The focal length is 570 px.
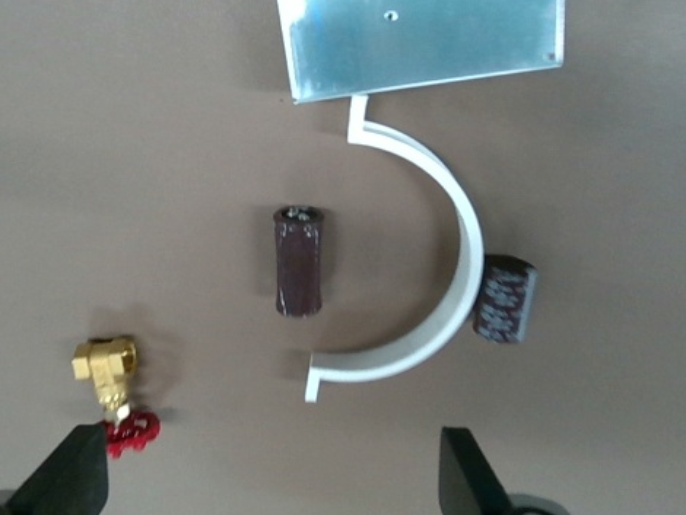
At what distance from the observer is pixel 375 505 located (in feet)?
1.45

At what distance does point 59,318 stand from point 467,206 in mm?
272

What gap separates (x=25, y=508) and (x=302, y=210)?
0.24m

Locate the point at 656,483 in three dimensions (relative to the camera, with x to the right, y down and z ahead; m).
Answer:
(0.233, 0.169, 0.438)

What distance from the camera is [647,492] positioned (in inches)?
17.40

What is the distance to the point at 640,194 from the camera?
342mm

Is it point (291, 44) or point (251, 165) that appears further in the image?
point (251, 165)

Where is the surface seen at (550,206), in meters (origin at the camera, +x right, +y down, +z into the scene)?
(0.123, -0.031, 0.344)

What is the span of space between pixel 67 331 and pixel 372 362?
206 millimetres

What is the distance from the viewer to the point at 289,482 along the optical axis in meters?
0.43

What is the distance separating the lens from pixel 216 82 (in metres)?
0.31

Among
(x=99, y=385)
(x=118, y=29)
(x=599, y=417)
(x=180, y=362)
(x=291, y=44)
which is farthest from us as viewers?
(x=599, y=417)

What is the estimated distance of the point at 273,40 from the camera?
0.981ft

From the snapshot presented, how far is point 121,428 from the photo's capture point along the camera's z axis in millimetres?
377

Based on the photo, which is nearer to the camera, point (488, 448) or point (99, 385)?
point (99, 385)

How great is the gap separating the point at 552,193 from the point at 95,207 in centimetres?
27.4

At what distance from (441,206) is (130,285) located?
20.3 cm

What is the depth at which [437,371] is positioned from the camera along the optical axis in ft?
1.29

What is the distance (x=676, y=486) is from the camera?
1.444 ft

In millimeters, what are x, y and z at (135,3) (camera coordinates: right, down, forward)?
(-110, -134, 289)

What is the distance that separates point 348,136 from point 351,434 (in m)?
0.22

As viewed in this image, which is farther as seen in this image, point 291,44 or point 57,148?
point 57,148

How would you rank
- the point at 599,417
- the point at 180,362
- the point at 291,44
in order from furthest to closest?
the point at 599,417
the point at 180,362
the point at 291,44
